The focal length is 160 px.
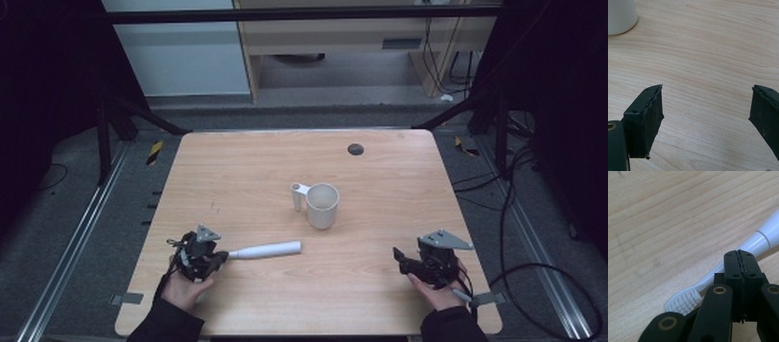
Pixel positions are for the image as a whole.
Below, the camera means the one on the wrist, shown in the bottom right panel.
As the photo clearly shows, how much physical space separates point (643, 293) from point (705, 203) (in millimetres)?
88

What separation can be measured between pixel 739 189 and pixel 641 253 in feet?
0.327

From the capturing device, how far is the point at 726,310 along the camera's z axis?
0.059 metres

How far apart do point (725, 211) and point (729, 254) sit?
5.6cm

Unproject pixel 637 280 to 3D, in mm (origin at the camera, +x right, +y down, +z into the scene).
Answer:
(-41, 18, 130)

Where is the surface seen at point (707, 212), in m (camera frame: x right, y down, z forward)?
(0.012, -0.037, 0.138)

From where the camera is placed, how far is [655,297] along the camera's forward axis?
0.406ft

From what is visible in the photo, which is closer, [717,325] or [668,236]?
[717,325]

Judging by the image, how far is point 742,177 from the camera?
0.144 meters

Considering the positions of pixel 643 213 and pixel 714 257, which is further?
pixel 643 213

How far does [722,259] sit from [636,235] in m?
0.072

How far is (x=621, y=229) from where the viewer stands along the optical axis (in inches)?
5.72

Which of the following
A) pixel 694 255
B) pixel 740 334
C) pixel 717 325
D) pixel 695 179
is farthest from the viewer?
pixel 695 179

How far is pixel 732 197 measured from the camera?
0.457ft

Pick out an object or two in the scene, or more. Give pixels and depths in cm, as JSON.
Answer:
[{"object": "white bristles", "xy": [684, 301], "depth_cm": 9.7}]

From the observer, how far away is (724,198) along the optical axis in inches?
5.51

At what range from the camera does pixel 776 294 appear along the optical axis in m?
0.065

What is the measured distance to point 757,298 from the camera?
0.244 feet
